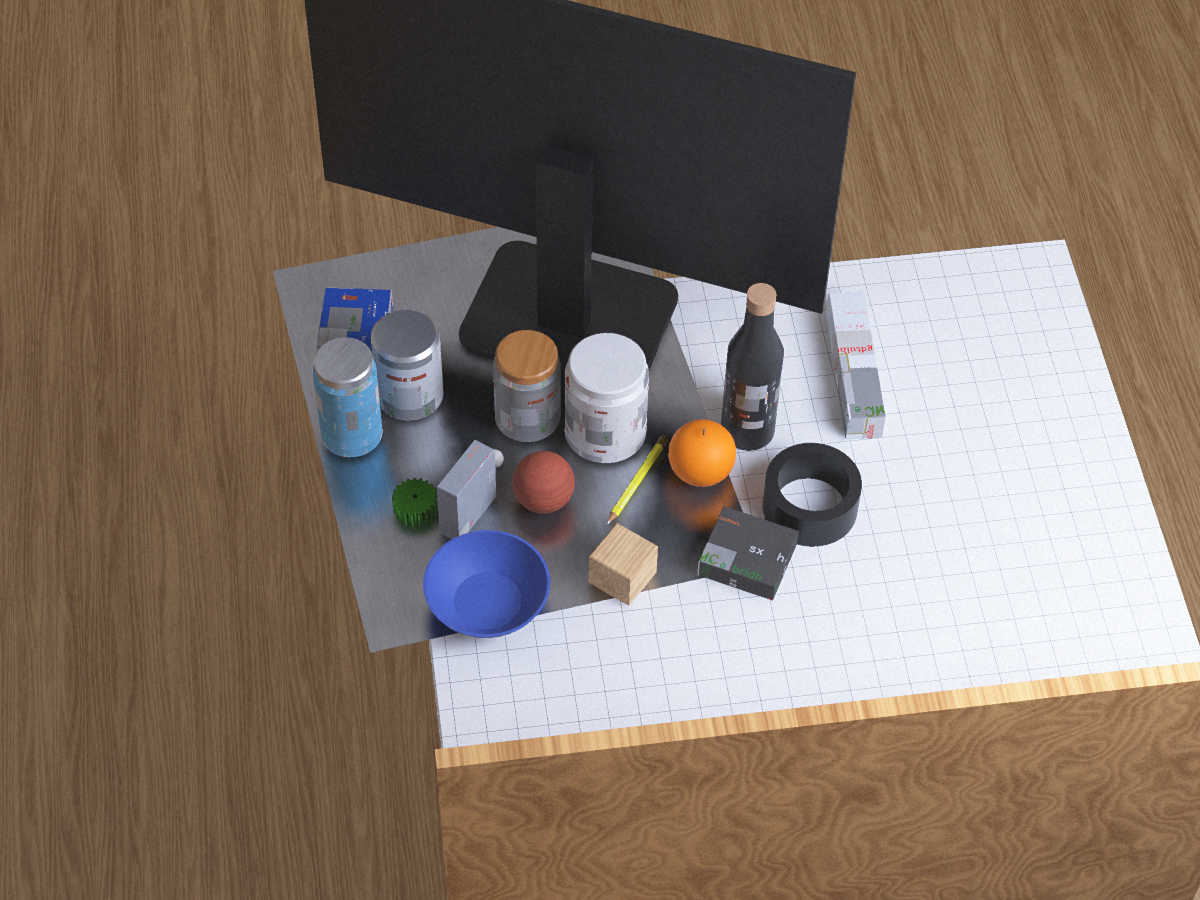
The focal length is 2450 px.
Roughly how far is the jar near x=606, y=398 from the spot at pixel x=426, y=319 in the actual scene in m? 0.2 m
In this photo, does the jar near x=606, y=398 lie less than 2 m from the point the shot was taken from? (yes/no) no
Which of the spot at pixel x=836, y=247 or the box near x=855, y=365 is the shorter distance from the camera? the box near x=855, y=365
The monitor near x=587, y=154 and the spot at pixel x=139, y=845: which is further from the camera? the spot at pixel x=139, y=845
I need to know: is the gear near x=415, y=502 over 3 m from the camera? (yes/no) no
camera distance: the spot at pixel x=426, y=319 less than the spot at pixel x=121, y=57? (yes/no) yes
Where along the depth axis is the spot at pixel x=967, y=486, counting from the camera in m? 2.7 m
